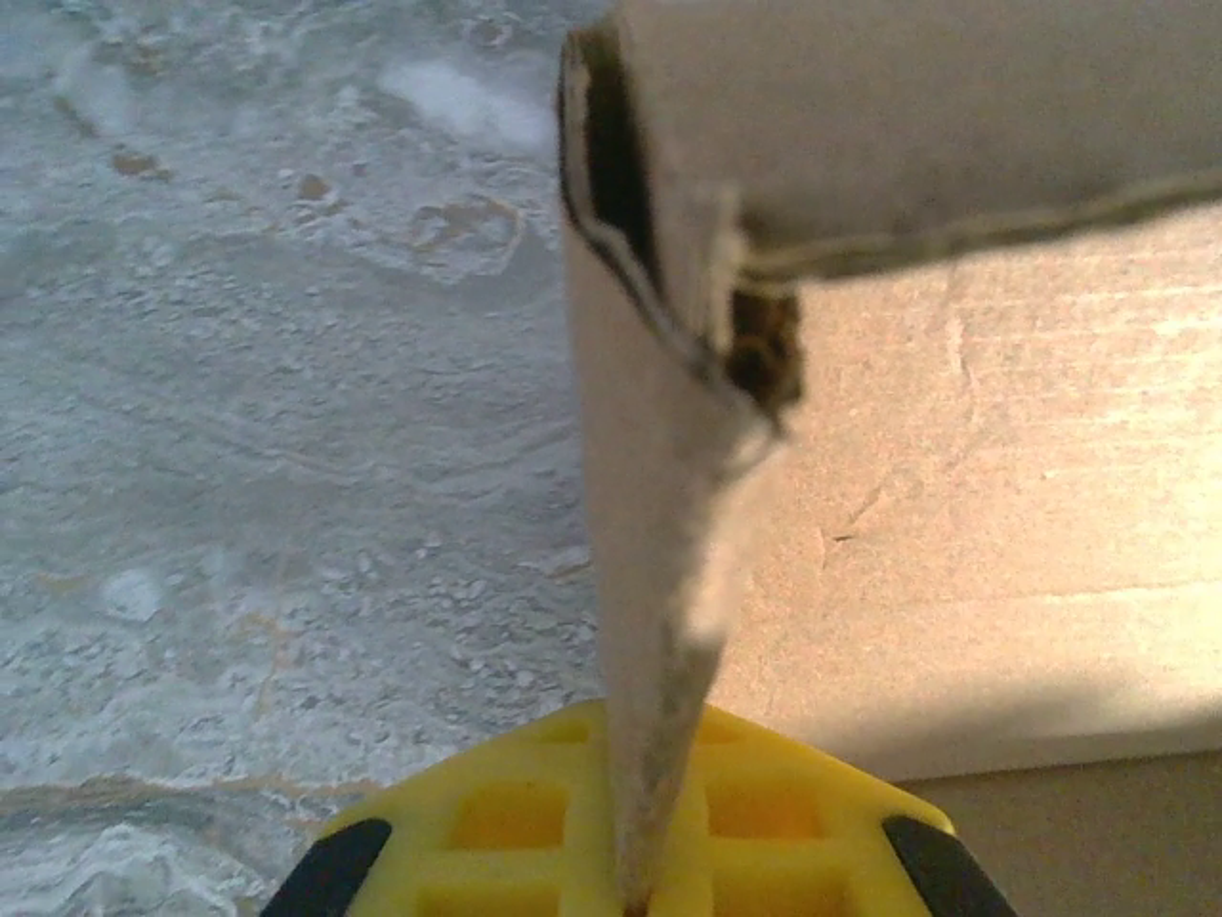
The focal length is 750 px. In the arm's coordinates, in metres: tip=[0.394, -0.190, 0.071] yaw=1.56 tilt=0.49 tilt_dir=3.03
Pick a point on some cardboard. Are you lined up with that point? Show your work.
Cardboard: at (913, 449)
Where the gripper would land: (615, 649)
Gap right in the image ≈ 0.054 m
Gap up in the image ≈ 0.039 m
Image right, in the arm's axes = (cos(yaw), sin(yaw)) = (cos(1.56), sin(1.56)) = (0.011, 1.000)
Image up, in the arm's axes = (-sin(yaw), cos(yaw)) = (-1.000, 0.011)
Move = gap right * image right + gap up * image up = 0.054 * (0.011, 1.000) + 0.039 * (-1.000, 0.011) = (-0.038, 0.054) m
Target = tip + move = (0.394, -0.190) + (-0.038, 0.054) = (0.356, -0.136) m
Distance to move = sqrt((-0.038)^2 + 0.054^2) = 0.066 m
Lined up (within 0.02 m)? 0.066 >= 0.02, so no
